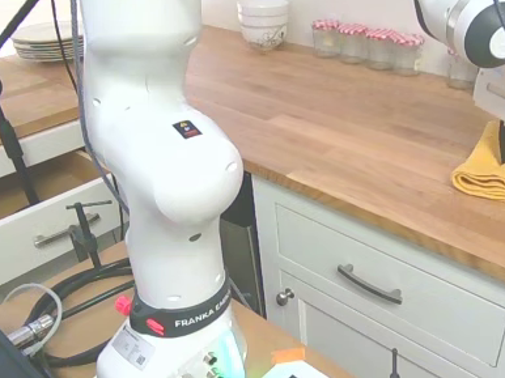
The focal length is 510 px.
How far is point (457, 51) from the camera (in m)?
0.669
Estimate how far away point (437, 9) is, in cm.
68.7
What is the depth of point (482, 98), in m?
0.827
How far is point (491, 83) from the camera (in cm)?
79.9
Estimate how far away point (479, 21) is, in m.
0.618
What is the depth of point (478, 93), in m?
0.830
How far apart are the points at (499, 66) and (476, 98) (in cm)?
18.5
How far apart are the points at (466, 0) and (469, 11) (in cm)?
2.1
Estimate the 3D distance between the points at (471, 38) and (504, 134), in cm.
24.3
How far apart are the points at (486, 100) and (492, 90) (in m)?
0.021
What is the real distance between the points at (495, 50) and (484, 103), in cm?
20.2
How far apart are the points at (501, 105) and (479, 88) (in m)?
0.050
